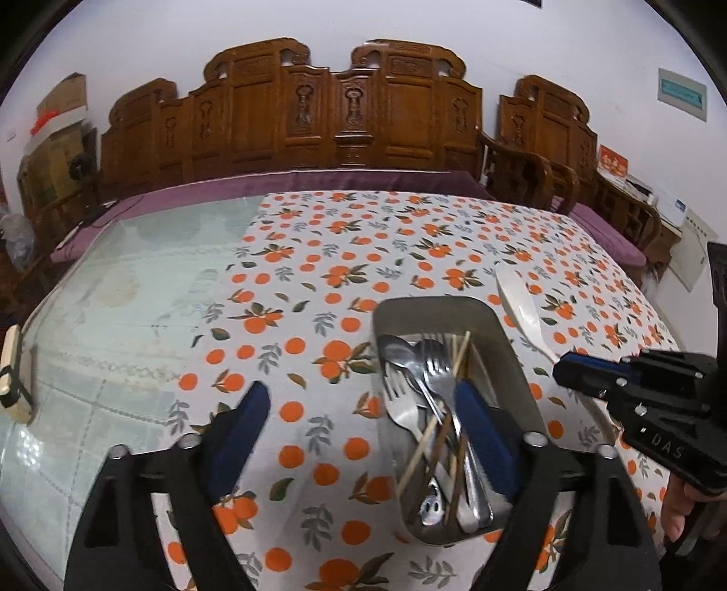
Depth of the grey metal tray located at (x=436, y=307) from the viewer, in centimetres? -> Approximately 27.1 cm.
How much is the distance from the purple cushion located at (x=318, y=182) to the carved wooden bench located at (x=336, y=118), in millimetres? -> It comes to 360 mm.
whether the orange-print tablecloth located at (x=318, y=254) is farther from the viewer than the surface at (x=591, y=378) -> yes
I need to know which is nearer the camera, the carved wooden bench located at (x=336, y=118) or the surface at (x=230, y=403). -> Pretty sure it's the surface at (x=230, y=403).
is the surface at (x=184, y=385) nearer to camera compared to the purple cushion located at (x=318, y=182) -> yes
